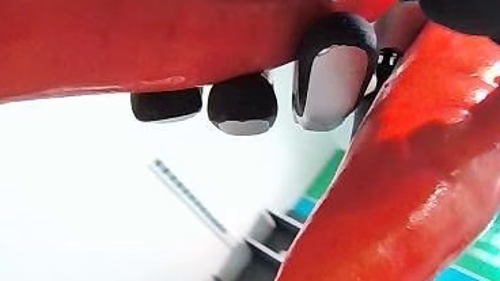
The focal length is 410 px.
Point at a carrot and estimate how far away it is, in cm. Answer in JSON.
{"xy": [412, 212], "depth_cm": 8.9}
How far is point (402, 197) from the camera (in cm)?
8.9
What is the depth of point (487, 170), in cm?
9.3
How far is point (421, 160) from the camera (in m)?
0.091
